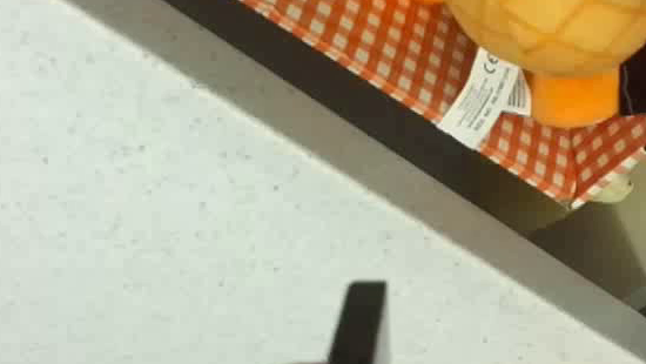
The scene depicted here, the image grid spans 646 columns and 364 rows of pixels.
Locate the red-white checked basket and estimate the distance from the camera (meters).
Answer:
(256, 1), 0.333 meters

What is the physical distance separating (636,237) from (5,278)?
292mm

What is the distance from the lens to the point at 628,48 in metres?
0.28

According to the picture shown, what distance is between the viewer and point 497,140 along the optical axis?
1.193 ft

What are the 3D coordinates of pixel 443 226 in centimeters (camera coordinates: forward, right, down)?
(32.0, 4.5, 1.7)

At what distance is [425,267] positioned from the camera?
0.33 metres

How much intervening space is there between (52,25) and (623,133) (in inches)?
8.87

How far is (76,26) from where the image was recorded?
0.912ft

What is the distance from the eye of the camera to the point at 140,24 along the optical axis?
11.33 inches

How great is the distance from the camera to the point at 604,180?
1.185 feet

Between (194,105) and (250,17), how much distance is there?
0.07 m

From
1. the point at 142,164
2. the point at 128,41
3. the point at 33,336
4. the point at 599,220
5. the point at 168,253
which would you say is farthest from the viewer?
the point at 599,220

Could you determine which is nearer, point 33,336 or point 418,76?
point 418,76

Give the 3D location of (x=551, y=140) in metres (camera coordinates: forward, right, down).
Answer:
(0.378, 0.103, -0.019)

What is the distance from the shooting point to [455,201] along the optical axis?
1.089 feet

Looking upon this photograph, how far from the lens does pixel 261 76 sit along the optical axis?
0.31m

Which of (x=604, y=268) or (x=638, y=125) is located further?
(x=604, y=268)
